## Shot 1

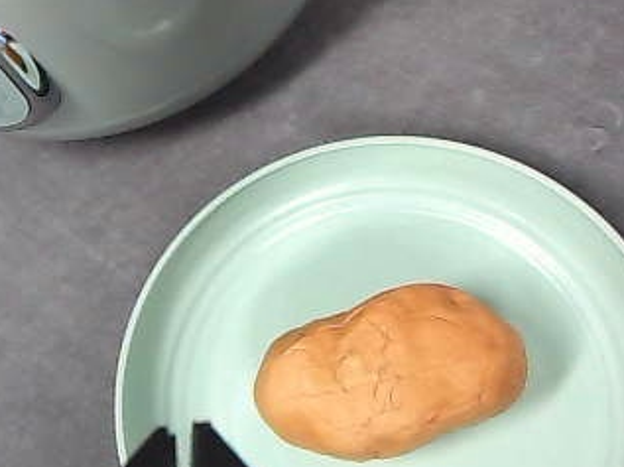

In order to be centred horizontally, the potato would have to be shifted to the left.
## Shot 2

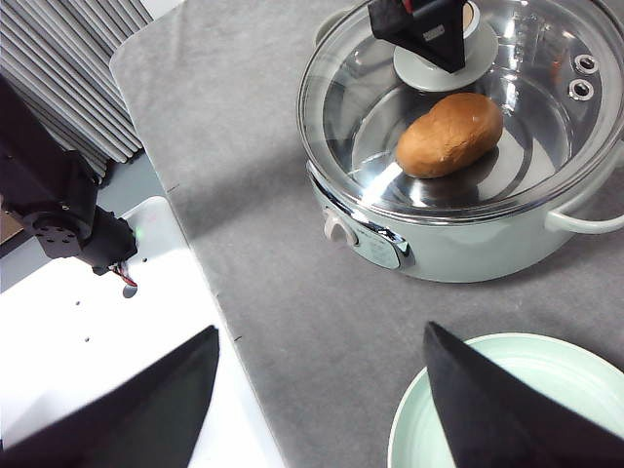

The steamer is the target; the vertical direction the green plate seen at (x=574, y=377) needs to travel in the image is up.
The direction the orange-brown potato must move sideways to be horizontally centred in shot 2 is left.
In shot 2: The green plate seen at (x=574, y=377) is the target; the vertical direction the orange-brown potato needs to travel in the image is down.
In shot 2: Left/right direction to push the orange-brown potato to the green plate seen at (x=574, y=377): right.
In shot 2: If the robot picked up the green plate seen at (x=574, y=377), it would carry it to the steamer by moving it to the left in the frame.
